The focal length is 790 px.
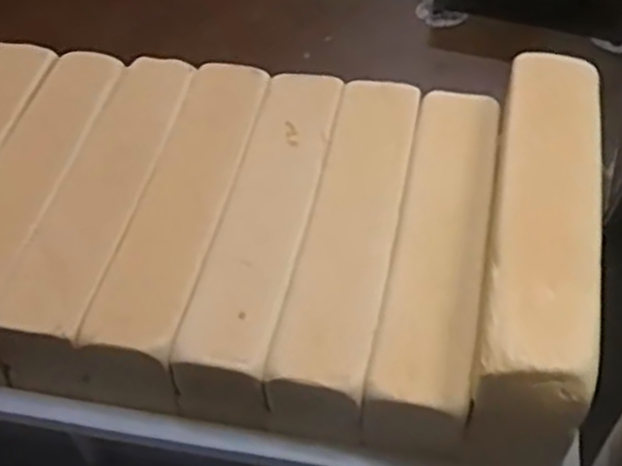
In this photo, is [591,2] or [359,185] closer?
[359,185]

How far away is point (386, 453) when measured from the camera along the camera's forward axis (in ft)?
2.057

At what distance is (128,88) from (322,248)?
0.947 feet

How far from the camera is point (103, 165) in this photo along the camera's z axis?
749 millimetres

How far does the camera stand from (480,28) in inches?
82.85

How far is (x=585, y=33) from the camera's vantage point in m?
2.034

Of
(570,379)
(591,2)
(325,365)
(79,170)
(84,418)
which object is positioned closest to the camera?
(570,379)

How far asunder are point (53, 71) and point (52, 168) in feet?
0.449

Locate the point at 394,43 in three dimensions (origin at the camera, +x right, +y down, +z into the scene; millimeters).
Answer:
(228, -517, 2159)

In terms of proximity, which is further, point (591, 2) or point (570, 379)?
point (591, 2)

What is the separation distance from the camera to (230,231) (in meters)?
0.684

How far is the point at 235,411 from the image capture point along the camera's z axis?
63.5 centimetres

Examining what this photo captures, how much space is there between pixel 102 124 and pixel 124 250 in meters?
0.170

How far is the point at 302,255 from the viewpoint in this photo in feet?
2.170

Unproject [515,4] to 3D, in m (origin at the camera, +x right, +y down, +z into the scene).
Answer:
(0.547, -0.611, 2.121)

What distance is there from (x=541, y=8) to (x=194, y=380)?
1781mm

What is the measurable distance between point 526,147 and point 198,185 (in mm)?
291

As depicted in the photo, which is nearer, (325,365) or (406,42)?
(325,365)

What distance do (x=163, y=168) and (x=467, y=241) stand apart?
290 millimetres

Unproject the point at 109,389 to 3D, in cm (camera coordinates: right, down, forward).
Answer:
(-16.7, 13.0, 65.7)

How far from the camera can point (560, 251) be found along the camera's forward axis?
56.7cm

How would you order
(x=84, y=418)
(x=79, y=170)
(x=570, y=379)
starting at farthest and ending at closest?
(x=79, y=170)
(x=84, y=418)
(x=570, y=379)

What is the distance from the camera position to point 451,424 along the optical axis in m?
0.602
